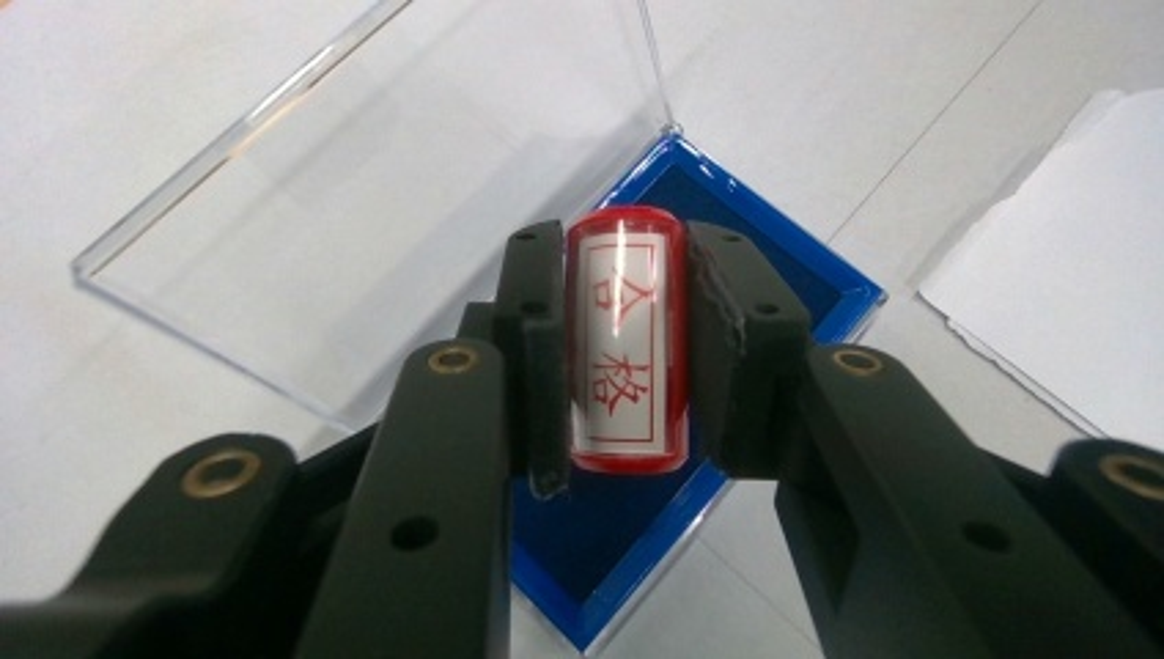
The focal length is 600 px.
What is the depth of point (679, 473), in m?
0.164
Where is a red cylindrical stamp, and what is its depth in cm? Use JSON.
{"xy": [627, 240], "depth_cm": 10.6}
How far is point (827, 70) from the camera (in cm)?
21.1
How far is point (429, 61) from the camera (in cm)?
21.8
